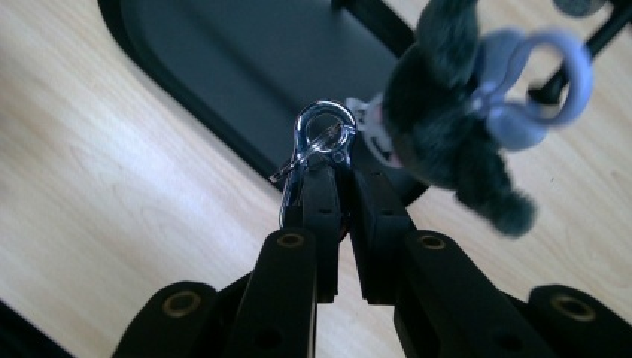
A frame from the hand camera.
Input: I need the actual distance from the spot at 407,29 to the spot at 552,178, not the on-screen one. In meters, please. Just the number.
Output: 0.18
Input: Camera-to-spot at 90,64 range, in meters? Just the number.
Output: 0.26
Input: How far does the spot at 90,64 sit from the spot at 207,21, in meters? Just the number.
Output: 0.10
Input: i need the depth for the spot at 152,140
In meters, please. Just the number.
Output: 0.27
